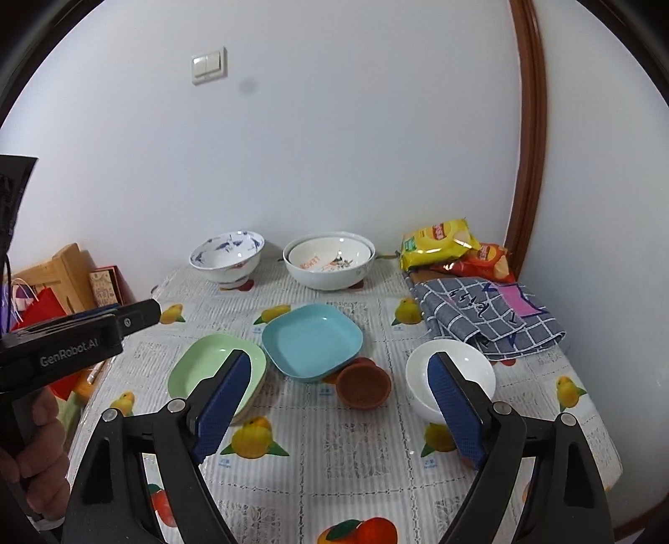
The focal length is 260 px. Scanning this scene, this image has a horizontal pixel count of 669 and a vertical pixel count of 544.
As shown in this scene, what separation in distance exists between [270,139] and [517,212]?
2.215 ft

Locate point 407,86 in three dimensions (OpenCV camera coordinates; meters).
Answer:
(0.151, -0.449, 0.442)

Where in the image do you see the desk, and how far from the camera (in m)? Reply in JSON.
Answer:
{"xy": [376, 456], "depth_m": 0.256}

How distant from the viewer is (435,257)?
1.752ft

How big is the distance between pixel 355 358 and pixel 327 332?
2.69 inches

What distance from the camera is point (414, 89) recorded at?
1.458ft

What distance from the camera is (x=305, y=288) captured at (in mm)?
547

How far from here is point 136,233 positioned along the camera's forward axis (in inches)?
23.30

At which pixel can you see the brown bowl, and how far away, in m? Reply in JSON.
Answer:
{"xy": [363, 385], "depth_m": 0.328}

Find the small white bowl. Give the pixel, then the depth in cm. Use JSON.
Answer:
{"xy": [474, 372], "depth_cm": 30.3}

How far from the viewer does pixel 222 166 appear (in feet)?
1.728

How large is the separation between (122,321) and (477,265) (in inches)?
23.40

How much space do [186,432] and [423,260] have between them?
1.795ft

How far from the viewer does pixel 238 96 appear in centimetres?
43.3

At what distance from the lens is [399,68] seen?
1.362ft

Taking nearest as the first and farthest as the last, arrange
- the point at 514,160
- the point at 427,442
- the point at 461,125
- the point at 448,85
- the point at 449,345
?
the point at 427,442, the point at 449,345, the point at 448,85, the point at 461,125, the point at 514,160

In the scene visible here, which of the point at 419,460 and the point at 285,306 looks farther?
the point at 285,306

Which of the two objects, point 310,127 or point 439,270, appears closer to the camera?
point 310,127

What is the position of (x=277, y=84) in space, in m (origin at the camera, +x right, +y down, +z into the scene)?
(-0.139, -0.442, 0.428)

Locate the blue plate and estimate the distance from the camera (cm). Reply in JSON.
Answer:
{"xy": [312, 341], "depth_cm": 41.0}

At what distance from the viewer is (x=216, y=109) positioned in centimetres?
44.5
